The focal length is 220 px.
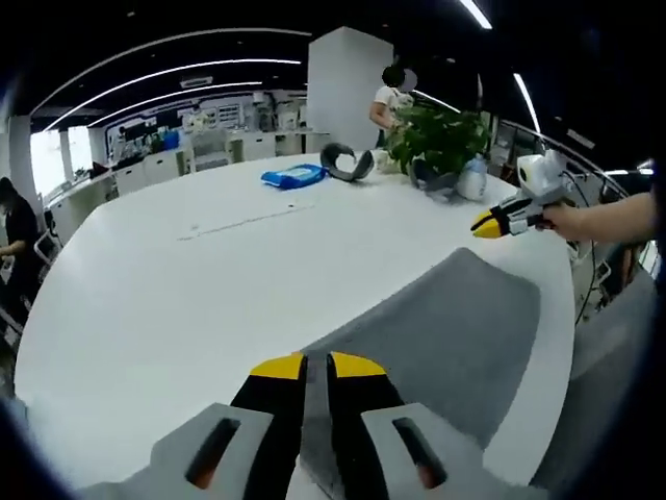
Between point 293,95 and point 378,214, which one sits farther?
point 293,95

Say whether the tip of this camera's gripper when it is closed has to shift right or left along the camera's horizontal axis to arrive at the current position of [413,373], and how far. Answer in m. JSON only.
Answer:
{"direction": "right", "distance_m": 0.080}

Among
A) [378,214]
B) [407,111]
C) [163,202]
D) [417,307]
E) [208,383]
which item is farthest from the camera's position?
[407,111]

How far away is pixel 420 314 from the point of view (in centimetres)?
22.1

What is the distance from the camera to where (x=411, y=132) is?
1.976ft

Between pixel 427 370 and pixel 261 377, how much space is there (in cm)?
15.6

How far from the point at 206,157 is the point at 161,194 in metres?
1.986

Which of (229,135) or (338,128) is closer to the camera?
(229,135)

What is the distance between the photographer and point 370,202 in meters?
0.498

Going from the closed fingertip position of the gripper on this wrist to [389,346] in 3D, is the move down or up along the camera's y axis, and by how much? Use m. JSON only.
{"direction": "down", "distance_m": 0.037}

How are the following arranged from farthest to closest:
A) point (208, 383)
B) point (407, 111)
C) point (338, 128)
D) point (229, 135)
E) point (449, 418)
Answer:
point (338, 128)
point (229, 135)
point (407, 111)
point (208, 383)
point (449, 418)

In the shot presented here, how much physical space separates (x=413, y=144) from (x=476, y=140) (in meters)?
0.230

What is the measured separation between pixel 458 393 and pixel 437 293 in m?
0.133

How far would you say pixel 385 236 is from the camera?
1.201 ft

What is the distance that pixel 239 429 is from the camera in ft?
0.147

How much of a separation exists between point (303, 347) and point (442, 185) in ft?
1.825

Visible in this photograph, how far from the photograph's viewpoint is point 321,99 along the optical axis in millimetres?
3009

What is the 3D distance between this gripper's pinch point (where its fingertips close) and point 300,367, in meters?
0.035

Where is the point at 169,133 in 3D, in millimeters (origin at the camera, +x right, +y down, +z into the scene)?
(-2278, -1745, 2255)

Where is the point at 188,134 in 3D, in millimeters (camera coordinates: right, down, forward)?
(-1789, -1556, 2175)

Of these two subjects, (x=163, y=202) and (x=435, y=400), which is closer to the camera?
(x=435, y=400)

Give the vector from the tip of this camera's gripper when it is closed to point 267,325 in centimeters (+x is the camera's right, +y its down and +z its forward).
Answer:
(-5.5, 2.2, 8.5)

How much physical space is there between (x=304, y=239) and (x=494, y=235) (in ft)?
1.021

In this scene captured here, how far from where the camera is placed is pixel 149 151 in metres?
2.256

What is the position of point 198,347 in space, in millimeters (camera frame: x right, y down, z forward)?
(-125, 92, 177)

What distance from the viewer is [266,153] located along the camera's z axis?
244.4cm

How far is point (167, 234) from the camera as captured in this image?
349 mm
